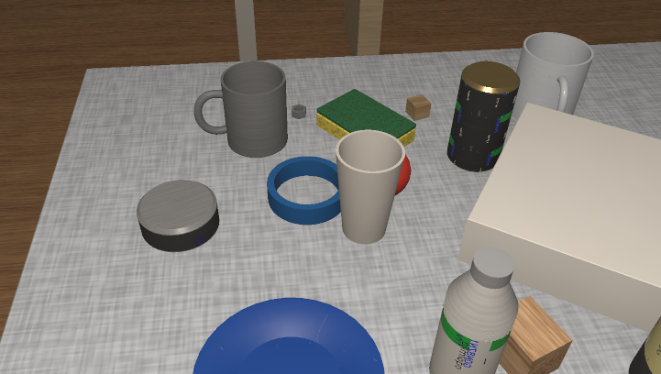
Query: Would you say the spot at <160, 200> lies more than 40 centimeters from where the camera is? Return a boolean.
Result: true
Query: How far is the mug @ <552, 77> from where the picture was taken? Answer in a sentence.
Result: The mug @ <552, 77> has a depth from the camera of 78 centimeters.
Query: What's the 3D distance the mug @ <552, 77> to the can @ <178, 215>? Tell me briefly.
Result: Straight-line distance, the mug @ <552, 77> to the can @ <178, 215>: 49 centimeters.
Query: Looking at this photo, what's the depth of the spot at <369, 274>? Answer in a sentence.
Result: The range from the camera to the spot at <369, 274> is 63 centimeters.
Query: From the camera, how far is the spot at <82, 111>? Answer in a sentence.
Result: The spot at <82, 111> has a depth from the camera of 84 centimeters.
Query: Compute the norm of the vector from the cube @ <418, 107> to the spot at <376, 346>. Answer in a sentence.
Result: The distance of the cube @ <418, 107> from the spot at <376, 346> is about 38 centimeters.
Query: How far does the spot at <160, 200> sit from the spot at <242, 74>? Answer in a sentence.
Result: As the crow flies, the spot at <242, 74> to the spot at <160, 200> is 20 centimeters.
